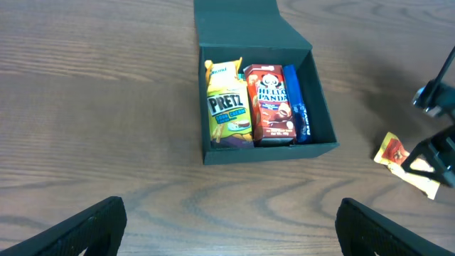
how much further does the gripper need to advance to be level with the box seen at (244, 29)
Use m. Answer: 0.413 m
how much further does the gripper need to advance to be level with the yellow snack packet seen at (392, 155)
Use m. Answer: 0.282 m
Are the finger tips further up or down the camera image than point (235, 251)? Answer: up
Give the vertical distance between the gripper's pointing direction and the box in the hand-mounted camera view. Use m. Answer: up by 0.048 m
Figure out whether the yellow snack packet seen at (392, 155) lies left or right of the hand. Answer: right
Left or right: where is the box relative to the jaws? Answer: right
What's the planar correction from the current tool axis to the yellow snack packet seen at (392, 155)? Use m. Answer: right by 0.297 m, then down by 0.155 m
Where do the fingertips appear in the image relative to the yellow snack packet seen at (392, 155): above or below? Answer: below
